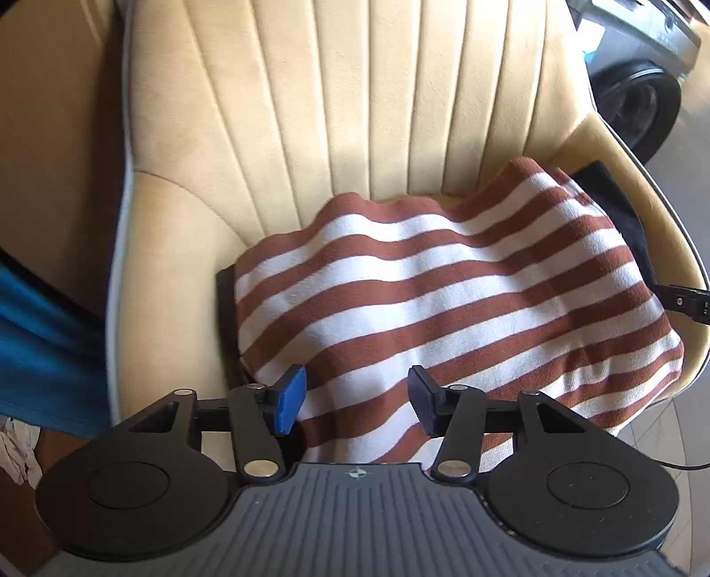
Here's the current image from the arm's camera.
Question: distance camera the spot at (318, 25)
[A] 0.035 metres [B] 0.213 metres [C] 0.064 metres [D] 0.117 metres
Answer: B

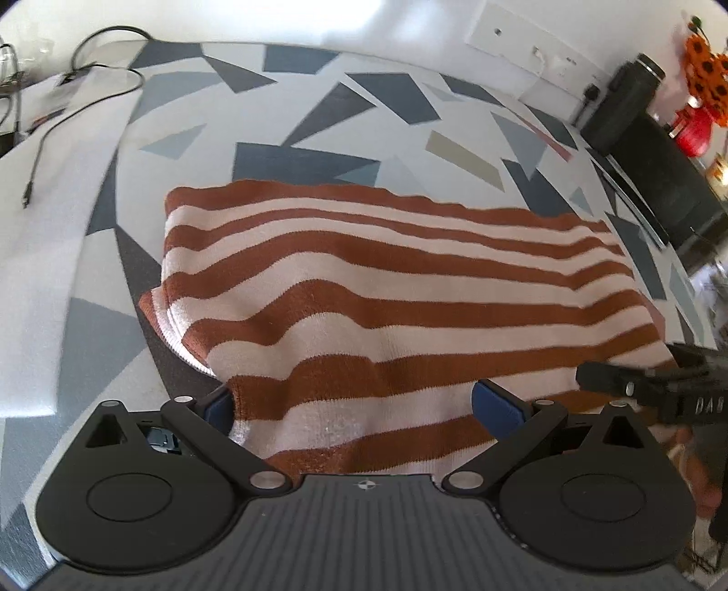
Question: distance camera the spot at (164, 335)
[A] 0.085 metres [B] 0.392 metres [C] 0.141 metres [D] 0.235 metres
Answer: C

